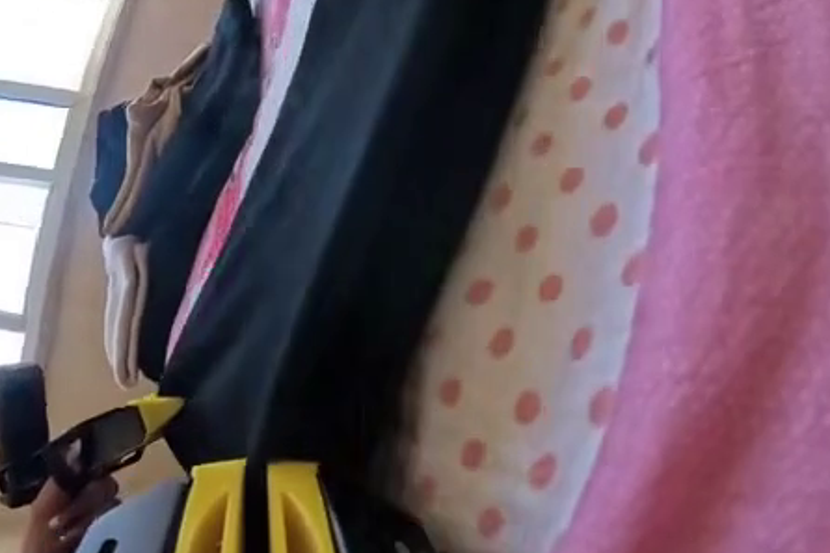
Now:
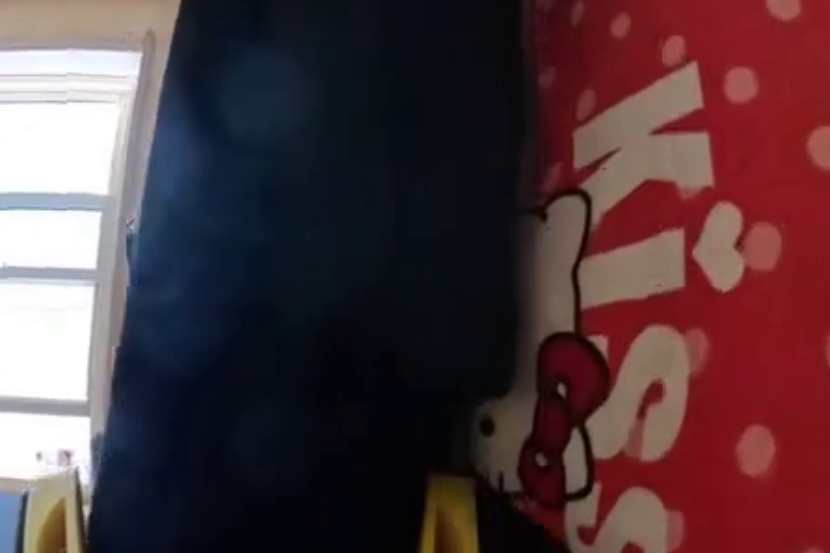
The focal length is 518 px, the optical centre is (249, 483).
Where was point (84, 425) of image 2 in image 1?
[17, 341]
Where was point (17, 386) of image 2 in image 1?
out of view
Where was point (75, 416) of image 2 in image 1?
[7, 329]
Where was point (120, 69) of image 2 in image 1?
out of view
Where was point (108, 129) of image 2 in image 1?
[93, 22]
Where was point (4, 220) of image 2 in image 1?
out of view
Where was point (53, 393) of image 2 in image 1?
out of view
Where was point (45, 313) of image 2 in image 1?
out of view
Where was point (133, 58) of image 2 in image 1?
out of view
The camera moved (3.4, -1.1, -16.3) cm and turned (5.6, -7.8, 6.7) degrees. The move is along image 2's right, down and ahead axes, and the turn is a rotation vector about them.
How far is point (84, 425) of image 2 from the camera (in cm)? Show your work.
Match in image 1: (17, 341)
Lens distortion: too large to triangulate
Depth ≈ 205.7 cm
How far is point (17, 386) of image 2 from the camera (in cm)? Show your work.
Match in image 1: out of view, so can't triangulate
Depth ≈ 201.3 cm
